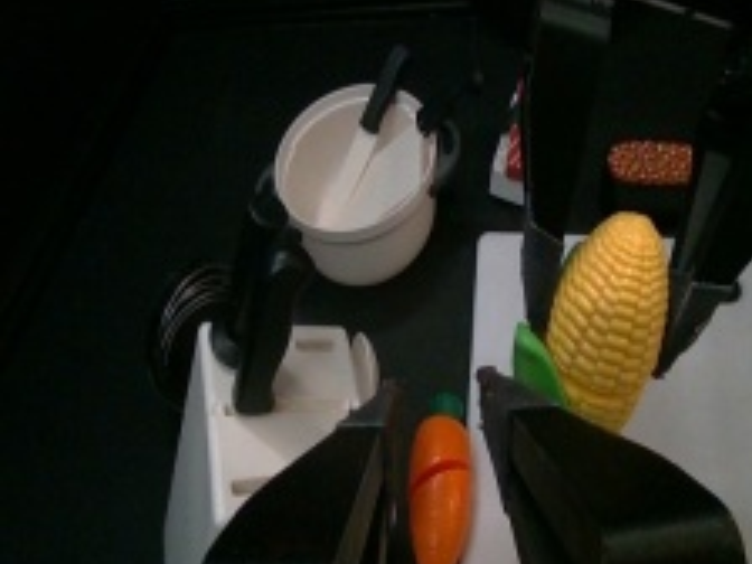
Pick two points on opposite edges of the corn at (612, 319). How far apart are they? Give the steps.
Real size ≈ 3.0 cm
Endpoints: (552, 308), (663, 330)
Size in pixels = √((663 − 552)² + (330 − 308)²) = 113 px
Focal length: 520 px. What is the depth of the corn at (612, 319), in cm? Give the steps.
Depth = focal length × real size ÷ size in pixels = 520 × 3.0 ÷ 113 = 13.8 cm
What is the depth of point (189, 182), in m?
0.435
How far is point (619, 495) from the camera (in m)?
0.080
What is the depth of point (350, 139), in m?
0.377
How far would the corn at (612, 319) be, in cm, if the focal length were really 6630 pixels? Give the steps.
Depth = focal length × real size ÷ size in pixels = 6630 × 3.0 ÷ 113 = 176.0 cm
